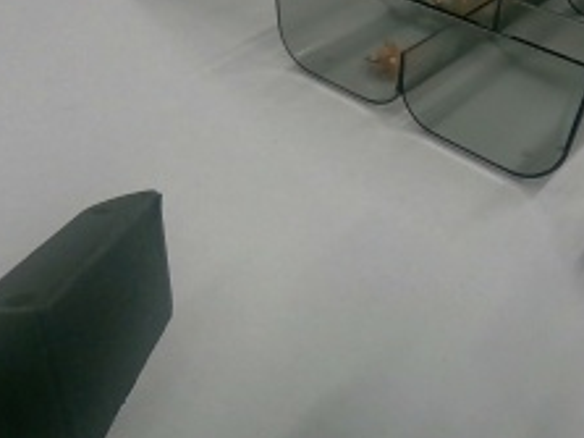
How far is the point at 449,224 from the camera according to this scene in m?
0.166

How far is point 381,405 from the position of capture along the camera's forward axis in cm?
12.7

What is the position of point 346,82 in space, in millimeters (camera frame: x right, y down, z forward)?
(21, -51, 212)

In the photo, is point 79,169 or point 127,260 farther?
point 79,169

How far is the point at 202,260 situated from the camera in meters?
0.162

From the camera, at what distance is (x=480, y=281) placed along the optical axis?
0.491ft

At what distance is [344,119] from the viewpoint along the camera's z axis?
0.206 meters

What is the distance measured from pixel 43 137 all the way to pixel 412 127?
129mm

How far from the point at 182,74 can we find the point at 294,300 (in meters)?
0.123

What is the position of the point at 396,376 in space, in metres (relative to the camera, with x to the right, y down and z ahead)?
(0.025, 0.037, 0.131)

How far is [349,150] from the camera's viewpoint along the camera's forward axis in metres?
0.193

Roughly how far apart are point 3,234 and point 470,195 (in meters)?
0.140

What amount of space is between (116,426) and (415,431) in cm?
6.6

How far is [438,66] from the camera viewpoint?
0.174m

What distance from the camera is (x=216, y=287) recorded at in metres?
0.155

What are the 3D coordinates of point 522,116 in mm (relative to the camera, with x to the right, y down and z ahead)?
(67, -30, 161)

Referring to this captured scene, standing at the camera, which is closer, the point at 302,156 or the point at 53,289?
the point at 53,289

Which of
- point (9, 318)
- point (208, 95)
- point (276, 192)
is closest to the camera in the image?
point (9, 318)

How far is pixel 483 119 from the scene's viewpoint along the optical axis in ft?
0.566

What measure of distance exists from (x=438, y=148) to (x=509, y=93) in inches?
1.43

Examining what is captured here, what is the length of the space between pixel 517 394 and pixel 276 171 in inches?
3.98

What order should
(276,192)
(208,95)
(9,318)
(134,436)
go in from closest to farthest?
(9,318) < (134,436) < (276,192) < (208,95)

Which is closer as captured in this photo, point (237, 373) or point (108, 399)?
point (108, 399)
